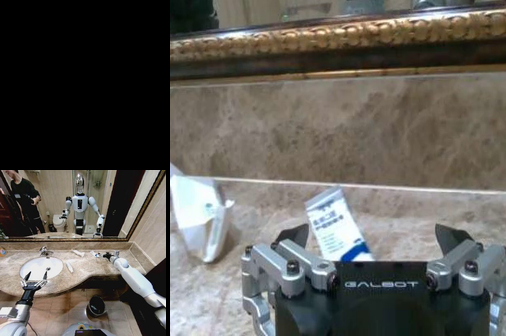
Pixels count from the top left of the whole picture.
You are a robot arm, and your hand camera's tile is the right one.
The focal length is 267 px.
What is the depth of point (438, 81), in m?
0.322
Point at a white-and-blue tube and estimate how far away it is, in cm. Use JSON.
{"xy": [334, 231], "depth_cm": 33.3}
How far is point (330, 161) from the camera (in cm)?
39.3
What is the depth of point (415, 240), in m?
0.312
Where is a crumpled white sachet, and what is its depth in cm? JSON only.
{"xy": [199, 208], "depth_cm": 34.6}
